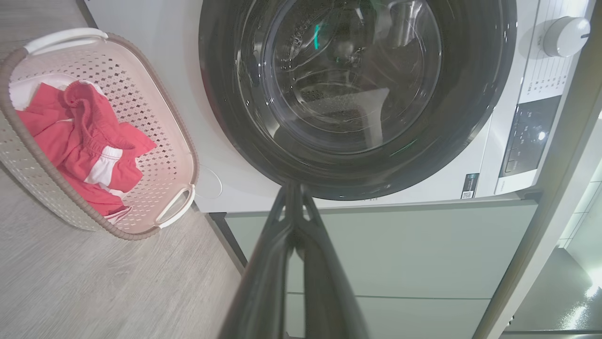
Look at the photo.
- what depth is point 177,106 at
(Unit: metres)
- Roughly 0.499 m
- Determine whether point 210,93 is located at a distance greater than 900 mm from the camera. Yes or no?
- No
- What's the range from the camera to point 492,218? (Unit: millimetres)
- Roughly 541 mm
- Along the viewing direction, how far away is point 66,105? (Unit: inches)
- Roughly 14.4 in
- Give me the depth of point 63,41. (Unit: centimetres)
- Roughly 27.3 cm
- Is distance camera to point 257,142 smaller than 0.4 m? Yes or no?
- No
